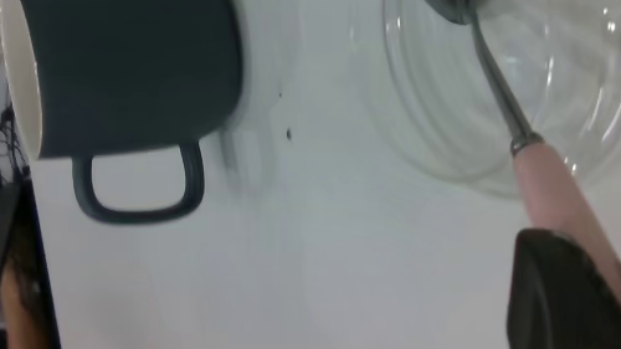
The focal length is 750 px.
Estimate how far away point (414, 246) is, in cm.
24.8
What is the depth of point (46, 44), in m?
0.292
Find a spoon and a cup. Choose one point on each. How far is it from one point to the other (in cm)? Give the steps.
Spoon: pixel (557, 204), depth ≈ 13.1 cm
Cup: pixel (123, 41), depth ≈ 30.5 cm
Offset in the image plane ≈ 12.1 cm
Depth offset = 30.5 - 13.1 = 17.4 cm
Total distance = sqrt(offset in the image plane^2 + depth offset^2) = sqrt(12.1^2 + 17.4^2) = 21.2 cm
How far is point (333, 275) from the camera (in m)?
0.297
